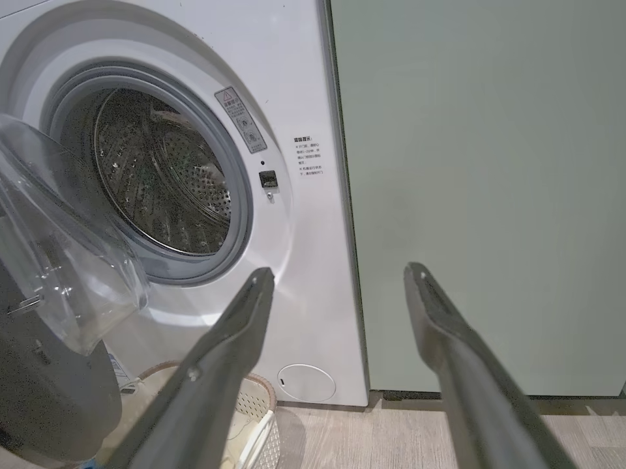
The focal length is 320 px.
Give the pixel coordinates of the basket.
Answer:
[256,417]

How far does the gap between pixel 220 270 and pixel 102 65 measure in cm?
31.3

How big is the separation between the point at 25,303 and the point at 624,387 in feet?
2.539

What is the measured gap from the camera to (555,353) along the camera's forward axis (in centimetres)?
45.2

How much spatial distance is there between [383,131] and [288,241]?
0.667 ft

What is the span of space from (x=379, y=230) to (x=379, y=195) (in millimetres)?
49

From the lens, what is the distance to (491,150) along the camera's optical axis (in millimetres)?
339

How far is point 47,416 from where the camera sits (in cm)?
22.8

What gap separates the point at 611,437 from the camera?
49.5 centimetres

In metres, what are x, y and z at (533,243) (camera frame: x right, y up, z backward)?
(0.277, -0.012, -0.379)

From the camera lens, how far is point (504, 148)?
335 millimetres

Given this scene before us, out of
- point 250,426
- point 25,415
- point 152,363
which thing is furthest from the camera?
point 152,363

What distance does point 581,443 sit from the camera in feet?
1.637

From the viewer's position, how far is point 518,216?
36.7cm

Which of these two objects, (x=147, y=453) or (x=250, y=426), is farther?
(x=250, y=426)

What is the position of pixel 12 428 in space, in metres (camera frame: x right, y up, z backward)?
(-0.198, -0.128, -0.214)

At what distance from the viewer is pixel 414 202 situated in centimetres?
38.5

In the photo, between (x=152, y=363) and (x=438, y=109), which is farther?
(x=152, y=363)
